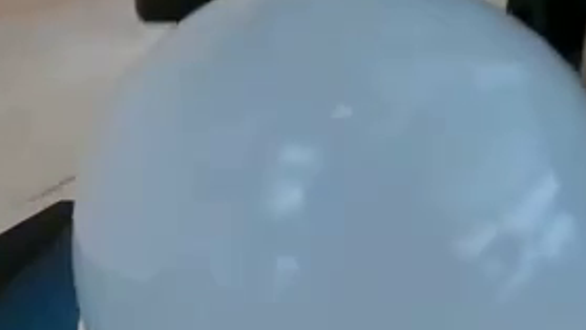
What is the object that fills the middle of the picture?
A large, smooth, rounded object
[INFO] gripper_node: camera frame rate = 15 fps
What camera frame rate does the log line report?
The log line reports a camera frame rate of 15 fps.
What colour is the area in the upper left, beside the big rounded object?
It is beige.
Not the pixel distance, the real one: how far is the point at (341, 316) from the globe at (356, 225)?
Close to 10 millimetres.
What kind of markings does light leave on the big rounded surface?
Pale, blurry reflections
